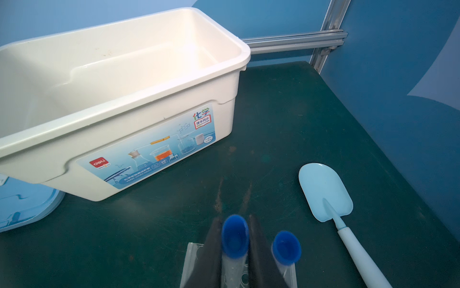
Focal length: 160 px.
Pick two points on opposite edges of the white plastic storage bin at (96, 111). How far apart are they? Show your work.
Real size ~ 26.6 cm
Opposite edges: (107, 24), (139, 181)
Size in pixels = sqrt((139 - 107)**2 + (181 - 24)**2) = 160 px
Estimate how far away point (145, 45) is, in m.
0.331
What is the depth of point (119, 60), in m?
0.321
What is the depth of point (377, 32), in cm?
35.9
